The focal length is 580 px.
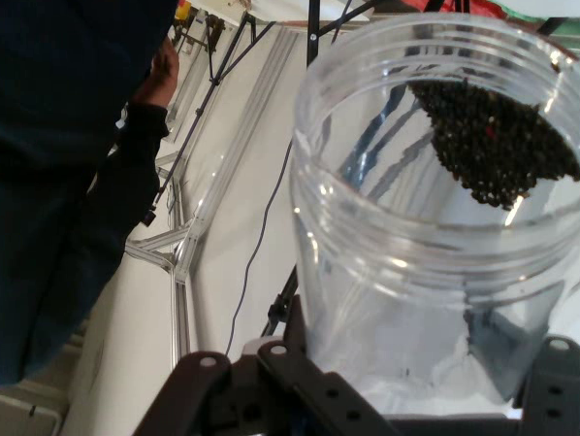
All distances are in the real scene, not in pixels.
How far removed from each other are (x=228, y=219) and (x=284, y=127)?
0.54 meters

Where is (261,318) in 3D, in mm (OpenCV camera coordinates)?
(-93, 324, 1897)

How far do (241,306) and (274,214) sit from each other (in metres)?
0.36

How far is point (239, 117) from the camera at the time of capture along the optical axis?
322.0 centimetres

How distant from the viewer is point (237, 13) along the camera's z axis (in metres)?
2.03

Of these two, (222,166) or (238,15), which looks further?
(222,166)

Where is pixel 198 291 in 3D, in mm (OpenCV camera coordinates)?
(-427, 344, 2728)

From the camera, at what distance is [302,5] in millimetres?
1554

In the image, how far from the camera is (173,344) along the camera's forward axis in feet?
7.84

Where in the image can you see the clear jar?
(430,211)

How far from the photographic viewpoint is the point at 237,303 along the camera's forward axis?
217.3 cm

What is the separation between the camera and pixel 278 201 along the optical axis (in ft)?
7.24

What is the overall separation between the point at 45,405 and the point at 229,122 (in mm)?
2784

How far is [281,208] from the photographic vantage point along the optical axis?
214.3cm

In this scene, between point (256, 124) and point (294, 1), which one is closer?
point (294, 1)

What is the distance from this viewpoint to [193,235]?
3115mm

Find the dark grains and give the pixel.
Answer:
[488,141]

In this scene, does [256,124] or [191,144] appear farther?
[191,144]

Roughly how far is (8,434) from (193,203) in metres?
2.43
